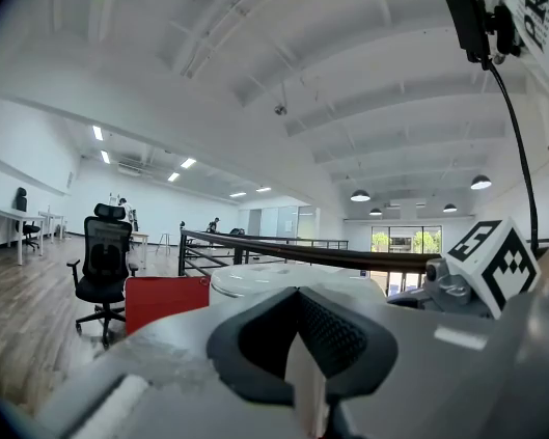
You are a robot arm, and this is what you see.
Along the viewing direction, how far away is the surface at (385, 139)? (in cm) 310.5 cm
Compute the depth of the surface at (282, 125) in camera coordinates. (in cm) 336.2 cm
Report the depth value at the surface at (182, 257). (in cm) 204.0 cm
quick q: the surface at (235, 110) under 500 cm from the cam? yes
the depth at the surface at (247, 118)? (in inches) 107.8 in
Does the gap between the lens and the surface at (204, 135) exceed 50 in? yes
